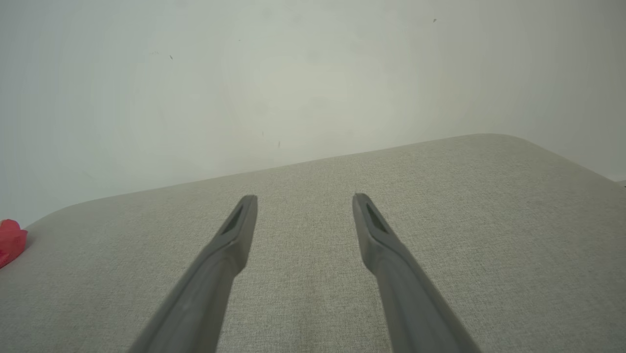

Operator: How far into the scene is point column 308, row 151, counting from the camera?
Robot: About 24.9 in.
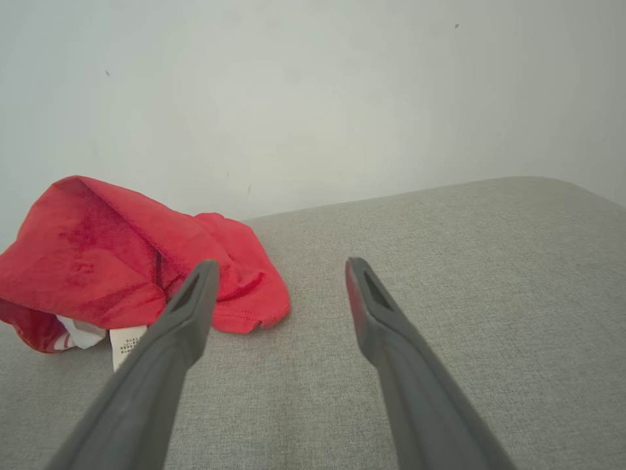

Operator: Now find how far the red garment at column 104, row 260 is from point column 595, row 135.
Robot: About 31.1 in.
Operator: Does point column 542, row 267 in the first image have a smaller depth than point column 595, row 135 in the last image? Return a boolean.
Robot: True
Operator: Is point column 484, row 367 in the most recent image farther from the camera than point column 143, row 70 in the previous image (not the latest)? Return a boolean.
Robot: False
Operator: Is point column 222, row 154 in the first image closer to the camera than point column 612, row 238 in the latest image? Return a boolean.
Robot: False
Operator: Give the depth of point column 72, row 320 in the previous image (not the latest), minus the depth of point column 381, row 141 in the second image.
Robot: -14.5 in.
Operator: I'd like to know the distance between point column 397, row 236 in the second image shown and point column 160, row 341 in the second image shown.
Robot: About 11.9 in.
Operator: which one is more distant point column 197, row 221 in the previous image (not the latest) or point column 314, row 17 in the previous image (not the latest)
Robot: Point column 314, row 17 in the previous image (not the latest).
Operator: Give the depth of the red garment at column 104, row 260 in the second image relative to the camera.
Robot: About 9.7 in.
